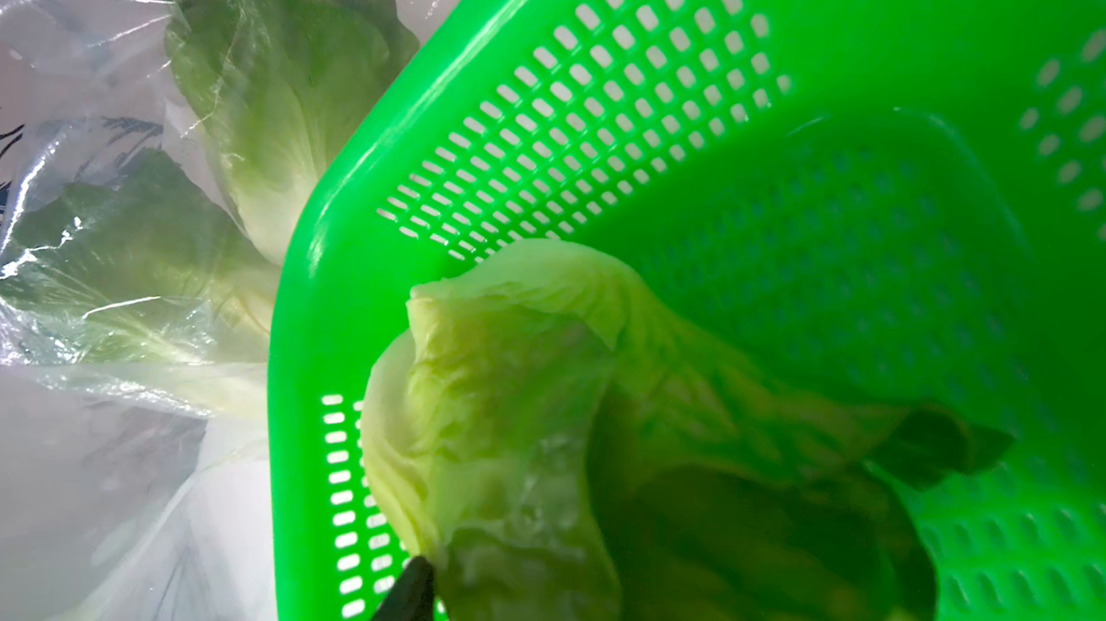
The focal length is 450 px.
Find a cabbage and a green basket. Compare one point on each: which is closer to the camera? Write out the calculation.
Cabbage: pixel (287, 39), depth ≈ 22.3 cm
Green basket: pixel (847, 123), depth ≈ 14.0 cm
Depths: 14.0 < 22.3
Answer: green basket
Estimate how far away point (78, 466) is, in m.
0.512
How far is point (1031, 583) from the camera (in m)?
0.114
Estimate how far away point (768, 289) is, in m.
0.157
